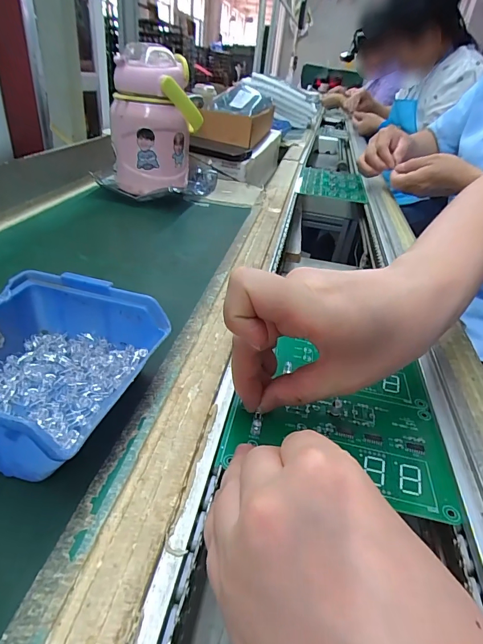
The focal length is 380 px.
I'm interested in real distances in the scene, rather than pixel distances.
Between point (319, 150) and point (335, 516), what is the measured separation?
63.01 inches

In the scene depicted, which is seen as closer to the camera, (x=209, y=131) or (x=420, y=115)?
(x=209, y=131)

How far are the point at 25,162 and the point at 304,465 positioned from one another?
455mm

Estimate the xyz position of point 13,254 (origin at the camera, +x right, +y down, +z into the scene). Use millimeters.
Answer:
(-206, -61, 348)

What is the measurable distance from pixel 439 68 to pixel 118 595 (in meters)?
1.310

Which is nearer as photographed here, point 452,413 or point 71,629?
point 71,629

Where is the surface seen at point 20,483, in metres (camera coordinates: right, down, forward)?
(-0.097, 0.071, 0.169)

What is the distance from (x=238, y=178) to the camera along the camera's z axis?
24.07 inches

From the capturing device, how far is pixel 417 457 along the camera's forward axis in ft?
0.716

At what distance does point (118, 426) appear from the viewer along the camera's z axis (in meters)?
0.200

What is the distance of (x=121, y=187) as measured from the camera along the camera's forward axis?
52.5 cm

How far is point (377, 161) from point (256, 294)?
23.06 inches

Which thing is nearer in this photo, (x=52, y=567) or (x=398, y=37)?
(x=52, y=567)

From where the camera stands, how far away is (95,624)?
0.130 m

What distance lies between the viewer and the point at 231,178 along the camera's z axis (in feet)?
1.991

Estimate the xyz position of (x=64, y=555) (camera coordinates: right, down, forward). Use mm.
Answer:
(-67, 88, 145)

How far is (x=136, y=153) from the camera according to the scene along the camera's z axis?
0.485 metres

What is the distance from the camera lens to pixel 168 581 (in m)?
0.148

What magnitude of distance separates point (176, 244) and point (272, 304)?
26.2cm

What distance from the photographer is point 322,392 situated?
20.8 cm

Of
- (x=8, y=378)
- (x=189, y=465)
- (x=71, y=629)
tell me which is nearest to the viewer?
(x=71, y=629)

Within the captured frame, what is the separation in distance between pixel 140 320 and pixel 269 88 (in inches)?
46.15

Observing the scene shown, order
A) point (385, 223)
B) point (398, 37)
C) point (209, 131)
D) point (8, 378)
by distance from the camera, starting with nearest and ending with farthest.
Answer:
1. point (8, 378)
2. point (385, 223)
3. point (209, 131)
4. point (398, 37)
